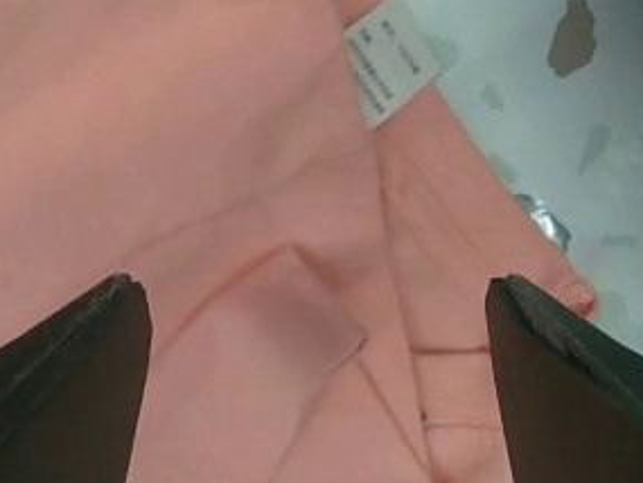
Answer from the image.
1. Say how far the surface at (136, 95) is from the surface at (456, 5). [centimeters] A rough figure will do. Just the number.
9
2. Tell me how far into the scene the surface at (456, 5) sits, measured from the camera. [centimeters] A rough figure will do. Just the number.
24
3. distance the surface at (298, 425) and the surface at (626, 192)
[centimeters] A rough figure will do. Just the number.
11
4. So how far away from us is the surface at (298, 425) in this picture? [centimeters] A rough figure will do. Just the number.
25
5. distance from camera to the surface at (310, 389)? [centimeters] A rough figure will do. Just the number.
25
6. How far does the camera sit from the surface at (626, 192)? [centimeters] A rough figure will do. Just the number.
25
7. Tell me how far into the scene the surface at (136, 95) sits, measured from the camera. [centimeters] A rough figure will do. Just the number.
23
